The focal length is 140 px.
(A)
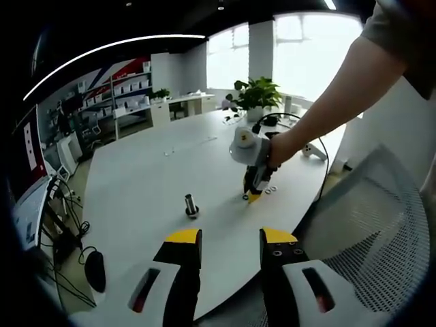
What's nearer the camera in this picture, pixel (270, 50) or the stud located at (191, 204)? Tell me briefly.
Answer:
Pretty sure it's the stud located at (191, 204).
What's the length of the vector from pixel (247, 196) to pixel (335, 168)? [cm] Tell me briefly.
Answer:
Just about 230.6 cm.
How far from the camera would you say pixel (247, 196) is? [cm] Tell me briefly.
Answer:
About 40.3 cm from the camera.
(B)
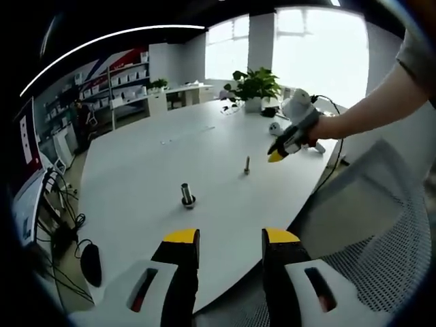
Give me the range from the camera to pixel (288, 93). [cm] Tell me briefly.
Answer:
Looks like 111.4 cm.
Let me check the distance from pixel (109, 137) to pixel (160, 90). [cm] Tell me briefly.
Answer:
About 285.7 cm, straight-line.
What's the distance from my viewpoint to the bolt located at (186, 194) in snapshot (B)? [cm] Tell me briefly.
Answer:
It's 31.0 cm away.
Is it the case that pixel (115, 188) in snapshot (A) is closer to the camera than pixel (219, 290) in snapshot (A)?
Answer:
no
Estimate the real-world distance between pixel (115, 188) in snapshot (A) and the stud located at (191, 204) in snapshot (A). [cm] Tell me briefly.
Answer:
About 34.9 cm, straight-line.
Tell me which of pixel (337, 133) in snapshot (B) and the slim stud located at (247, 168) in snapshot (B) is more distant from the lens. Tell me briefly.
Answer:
The farther one is the slim stud located at (247, 168) in snapshot (B).
